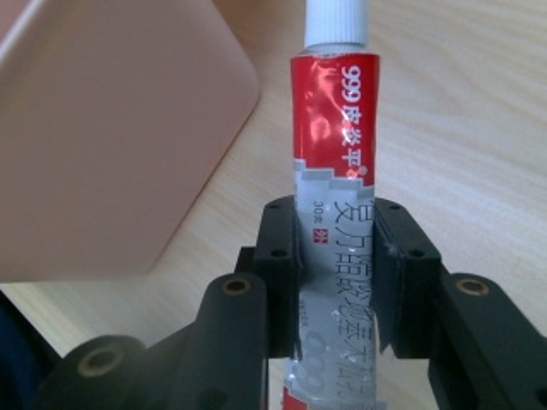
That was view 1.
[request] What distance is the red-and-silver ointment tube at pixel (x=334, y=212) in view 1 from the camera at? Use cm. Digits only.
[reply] 8.9
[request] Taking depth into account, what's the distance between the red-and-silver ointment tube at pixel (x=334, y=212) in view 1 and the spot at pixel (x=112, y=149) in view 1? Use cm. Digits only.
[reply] 10.5
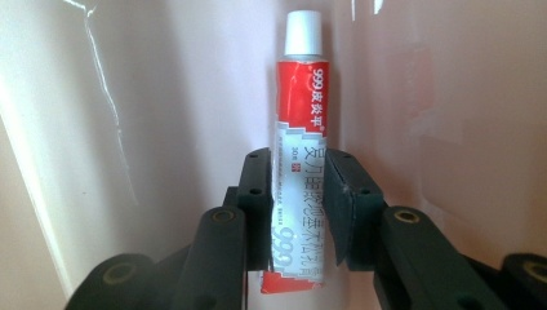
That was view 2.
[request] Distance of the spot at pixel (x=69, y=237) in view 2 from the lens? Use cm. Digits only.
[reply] 13.4
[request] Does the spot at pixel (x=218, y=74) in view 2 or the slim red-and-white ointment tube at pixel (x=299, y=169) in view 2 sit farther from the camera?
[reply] spot at pixel (x=218, y=74) in view 2
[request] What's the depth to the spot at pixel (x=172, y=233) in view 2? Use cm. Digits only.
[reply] 13.9
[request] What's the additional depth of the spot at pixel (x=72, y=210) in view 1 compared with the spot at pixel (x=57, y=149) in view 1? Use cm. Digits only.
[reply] 2.1
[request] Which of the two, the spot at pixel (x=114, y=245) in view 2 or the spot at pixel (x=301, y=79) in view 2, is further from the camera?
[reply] spot at pixel (x=114, y=245) in view 2
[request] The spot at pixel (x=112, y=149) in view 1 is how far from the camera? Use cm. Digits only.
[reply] 15.3
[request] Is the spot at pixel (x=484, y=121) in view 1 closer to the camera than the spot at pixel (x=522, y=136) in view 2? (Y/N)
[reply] N
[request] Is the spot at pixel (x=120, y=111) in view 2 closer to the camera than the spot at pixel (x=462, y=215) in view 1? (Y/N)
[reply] Y
